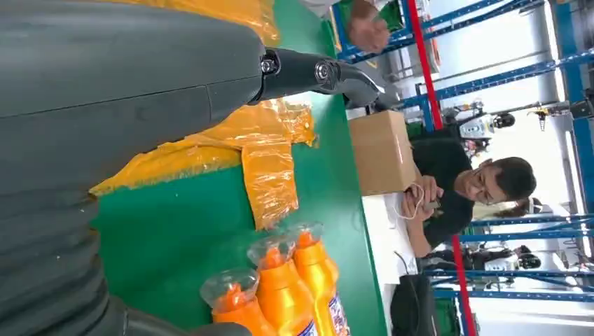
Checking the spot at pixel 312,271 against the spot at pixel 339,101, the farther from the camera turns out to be the spot at pixel 339,101.
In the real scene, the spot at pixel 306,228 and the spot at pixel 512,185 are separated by one hundred six centimetres, point to point.
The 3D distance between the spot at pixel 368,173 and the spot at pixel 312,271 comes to forty-three centimetres.
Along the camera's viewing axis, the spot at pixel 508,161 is one hundred eighteen centimetres out.
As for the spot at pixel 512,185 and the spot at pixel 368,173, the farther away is the spot at pixel 512,185.
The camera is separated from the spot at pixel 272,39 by fifty-seven centimetres.
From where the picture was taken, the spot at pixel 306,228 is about forty-six centimetres away.
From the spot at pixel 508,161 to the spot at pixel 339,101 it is eighty-four centimetres.
